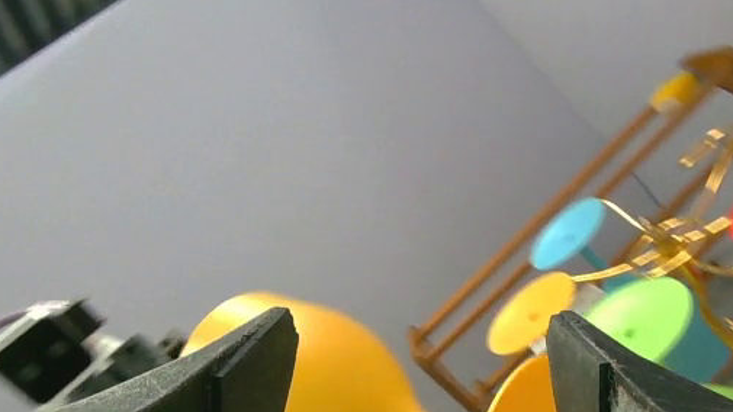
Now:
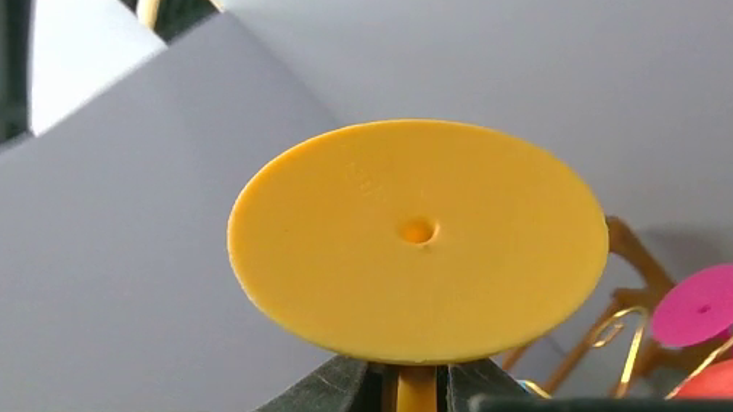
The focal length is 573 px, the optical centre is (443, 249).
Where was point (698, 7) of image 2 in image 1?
out of view
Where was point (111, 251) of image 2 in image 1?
[223, 95]
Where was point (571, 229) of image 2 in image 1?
out of view
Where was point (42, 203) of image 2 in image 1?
[162, 49]
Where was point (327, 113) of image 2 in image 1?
out of view
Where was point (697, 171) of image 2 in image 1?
out of view
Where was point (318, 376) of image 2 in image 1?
on the gripper
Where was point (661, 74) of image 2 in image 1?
out of view
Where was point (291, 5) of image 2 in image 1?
out of view
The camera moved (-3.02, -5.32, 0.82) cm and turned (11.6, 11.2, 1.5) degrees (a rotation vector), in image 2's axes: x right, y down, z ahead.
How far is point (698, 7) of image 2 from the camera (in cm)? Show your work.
Same point in image 1: out of view, so can't triangulate
Depth by eye ~ 56.0 cm
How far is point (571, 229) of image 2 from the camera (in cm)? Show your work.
Same point in image 1: out of view, so can't triangulate
Depth by eye ~ 11.8 cm
